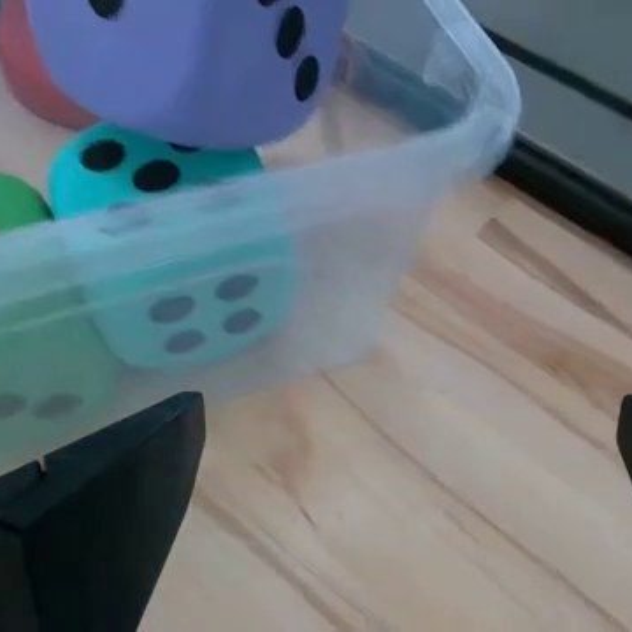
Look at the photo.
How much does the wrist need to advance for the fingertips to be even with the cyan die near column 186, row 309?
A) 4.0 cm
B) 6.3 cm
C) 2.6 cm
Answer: B) 6.3 cm
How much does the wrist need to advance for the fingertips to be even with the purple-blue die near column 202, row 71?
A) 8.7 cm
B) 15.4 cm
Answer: A) 8.7 cm
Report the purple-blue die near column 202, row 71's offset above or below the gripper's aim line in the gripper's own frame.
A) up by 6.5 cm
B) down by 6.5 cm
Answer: A) up by 6.5 cm
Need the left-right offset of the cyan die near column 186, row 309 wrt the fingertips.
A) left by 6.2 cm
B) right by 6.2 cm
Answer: A) left by 6.2 cm
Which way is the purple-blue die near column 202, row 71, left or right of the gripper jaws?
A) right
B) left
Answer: B) left
